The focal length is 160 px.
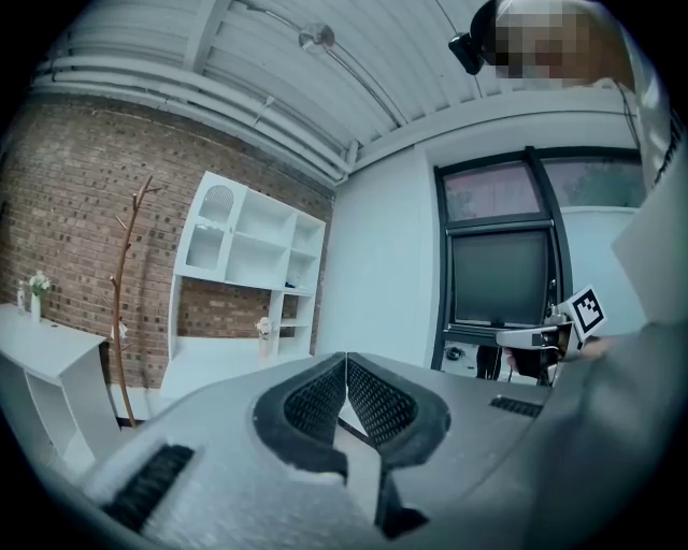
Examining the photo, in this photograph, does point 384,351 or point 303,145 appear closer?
point 384,351

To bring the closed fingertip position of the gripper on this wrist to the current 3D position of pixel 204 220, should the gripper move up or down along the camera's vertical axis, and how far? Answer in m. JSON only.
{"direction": "up", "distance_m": 0.361}

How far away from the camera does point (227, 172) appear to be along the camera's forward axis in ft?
3.506

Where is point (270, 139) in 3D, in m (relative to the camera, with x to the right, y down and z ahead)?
(-0.667, -1.228, 1.155)

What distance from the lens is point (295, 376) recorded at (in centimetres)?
7.3

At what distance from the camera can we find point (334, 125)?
52.97 inches

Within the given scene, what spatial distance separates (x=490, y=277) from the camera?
3.241ft

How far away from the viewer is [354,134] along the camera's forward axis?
4.726 feet

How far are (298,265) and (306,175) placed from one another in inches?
41.68

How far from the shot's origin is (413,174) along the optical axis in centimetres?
125.6

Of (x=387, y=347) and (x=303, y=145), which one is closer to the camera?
(x=387, y=347)

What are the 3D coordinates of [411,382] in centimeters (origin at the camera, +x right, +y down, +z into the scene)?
(3.0, 4.9, 6.1)

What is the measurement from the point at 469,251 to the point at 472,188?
2.110 feet

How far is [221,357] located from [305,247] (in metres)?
1.137

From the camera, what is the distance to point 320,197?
180.2cm

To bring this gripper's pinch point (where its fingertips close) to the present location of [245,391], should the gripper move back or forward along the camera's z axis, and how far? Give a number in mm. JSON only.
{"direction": "back", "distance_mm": 57}

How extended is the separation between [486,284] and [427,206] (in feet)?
2.459

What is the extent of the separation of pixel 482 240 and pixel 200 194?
199.6cm

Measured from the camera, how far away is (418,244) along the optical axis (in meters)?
1.134

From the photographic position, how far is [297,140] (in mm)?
1229

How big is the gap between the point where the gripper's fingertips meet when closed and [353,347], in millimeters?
1392

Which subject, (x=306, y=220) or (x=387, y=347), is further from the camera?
(x=306, y=220)

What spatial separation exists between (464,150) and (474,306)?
1392mm

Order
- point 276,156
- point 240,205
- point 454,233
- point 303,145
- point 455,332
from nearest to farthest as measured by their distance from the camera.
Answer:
point 240,205, point 455,332, point 454,233, point 303,145, point 276,156

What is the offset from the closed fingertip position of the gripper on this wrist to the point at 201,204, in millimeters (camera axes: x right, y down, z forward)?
(-842, -459, 622)

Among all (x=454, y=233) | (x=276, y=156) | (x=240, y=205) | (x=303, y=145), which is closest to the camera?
(x=240, y=205)

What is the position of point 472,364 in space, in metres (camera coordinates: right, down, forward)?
(1.012, 0.719, 0.982)
